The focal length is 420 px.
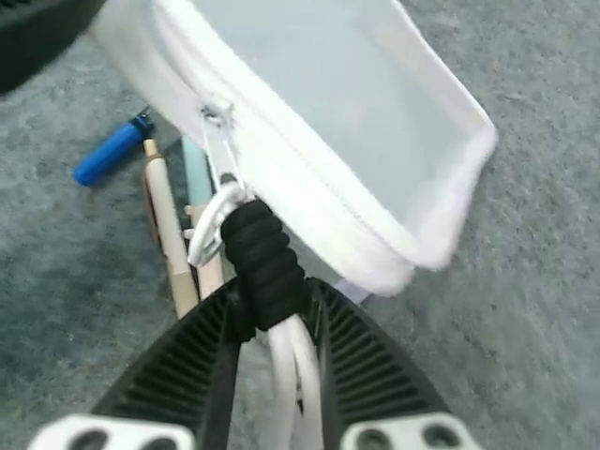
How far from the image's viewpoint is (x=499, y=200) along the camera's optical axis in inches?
10.41

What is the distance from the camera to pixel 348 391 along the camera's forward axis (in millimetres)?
90

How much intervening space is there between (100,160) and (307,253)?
0.399 ft

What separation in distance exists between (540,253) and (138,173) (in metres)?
0.24

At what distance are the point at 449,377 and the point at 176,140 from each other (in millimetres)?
200

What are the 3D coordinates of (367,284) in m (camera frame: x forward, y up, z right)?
(0.137, -0.019, 0.019)

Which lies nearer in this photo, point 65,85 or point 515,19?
point 65,85

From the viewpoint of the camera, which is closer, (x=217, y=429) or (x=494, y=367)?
(x=217, y=429)

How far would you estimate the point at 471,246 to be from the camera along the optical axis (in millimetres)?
253

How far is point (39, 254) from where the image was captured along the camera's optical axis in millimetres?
213

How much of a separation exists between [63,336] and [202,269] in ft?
0.24

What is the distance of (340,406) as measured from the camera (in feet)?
0.28

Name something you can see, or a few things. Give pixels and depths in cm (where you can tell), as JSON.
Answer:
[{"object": "beige pen", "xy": [172, 246], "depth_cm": 21.6}, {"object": "slider", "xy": [213, 117]}, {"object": "blue pen cap", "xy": [111, 153], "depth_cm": 22.9}, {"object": "white pouch", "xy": [348, 113]}]

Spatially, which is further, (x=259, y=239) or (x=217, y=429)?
(x=259, y=239)

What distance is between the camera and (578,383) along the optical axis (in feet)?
0.80

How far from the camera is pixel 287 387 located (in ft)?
0.38

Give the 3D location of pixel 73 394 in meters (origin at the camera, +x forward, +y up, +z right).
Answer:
(0.200, -0.079, -0.111)

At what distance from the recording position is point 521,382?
0.24 m
